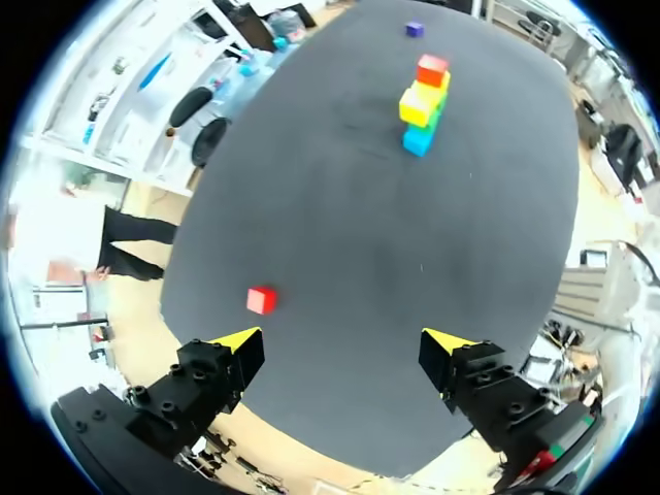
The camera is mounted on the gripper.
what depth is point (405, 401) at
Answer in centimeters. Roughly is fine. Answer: 25 centimeters
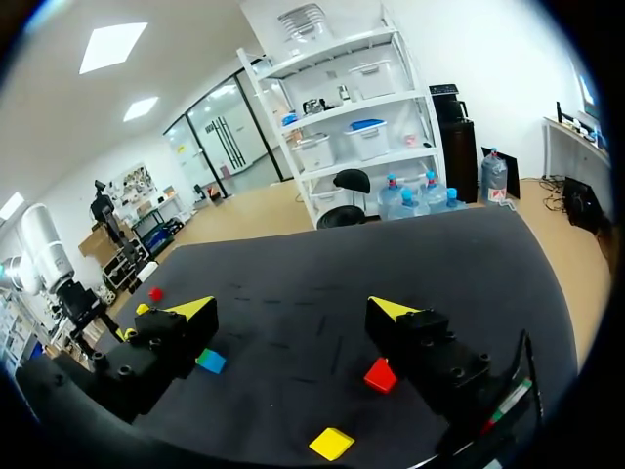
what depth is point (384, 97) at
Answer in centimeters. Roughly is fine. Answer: 103 centimeters
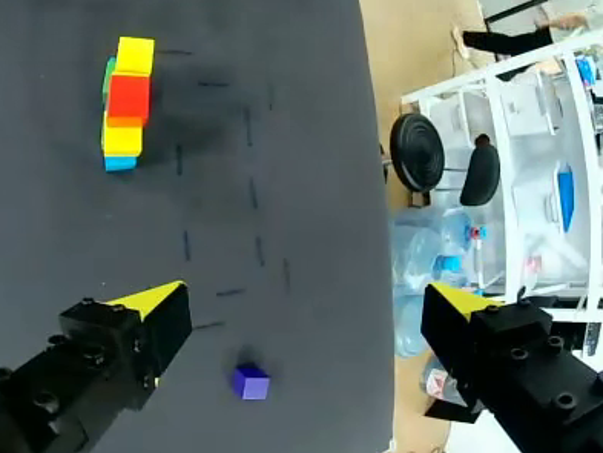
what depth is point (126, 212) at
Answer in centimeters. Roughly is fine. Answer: 29 centimeters
